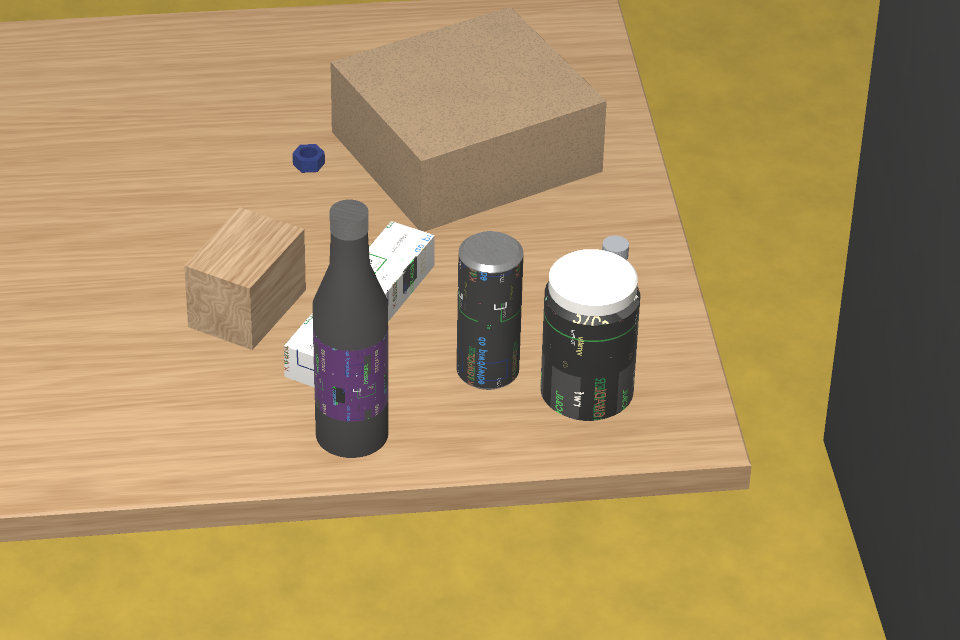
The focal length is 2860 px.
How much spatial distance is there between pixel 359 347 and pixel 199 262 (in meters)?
0.223

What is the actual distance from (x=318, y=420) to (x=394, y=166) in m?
0.330

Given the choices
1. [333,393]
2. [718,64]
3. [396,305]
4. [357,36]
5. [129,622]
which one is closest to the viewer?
[333,393]

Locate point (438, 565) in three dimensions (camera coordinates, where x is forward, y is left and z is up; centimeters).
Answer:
(315.0, 4.6, -27.1)

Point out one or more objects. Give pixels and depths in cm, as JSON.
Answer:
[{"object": "box", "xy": [467, 118], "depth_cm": 255.5}, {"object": "jar", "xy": [590, 335], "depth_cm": 230.2}]

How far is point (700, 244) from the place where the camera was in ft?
11.801

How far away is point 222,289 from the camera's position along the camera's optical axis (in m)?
2.403

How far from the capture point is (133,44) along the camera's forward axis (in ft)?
9.111

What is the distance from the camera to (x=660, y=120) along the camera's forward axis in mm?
3800

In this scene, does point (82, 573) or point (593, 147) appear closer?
point (593, 147)

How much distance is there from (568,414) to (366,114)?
388 mm

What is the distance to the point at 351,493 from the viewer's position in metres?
2.299

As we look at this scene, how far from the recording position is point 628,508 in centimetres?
322.6

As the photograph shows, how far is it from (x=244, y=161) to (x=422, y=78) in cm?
18.4

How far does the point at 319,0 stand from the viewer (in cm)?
400.4

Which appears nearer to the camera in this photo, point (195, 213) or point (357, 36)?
point (195, 213)

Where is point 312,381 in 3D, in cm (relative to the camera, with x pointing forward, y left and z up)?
(239.1, 14.0, -5.1)

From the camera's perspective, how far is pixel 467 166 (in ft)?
8.330
